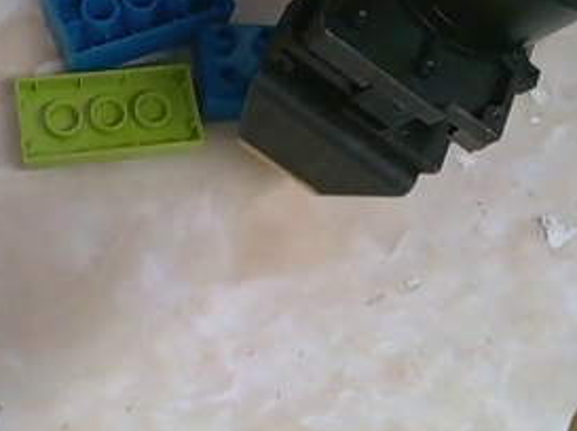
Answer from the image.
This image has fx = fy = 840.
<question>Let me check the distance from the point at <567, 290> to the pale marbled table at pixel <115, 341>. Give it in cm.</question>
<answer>16.8</answer>
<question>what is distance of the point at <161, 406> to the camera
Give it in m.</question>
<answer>0.273</answer>
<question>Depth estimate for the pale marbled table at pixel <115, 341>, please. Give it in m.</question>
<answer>0.275</answer>
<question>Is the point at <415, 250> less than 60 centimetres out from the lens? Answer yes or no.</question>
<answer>yes</answer>
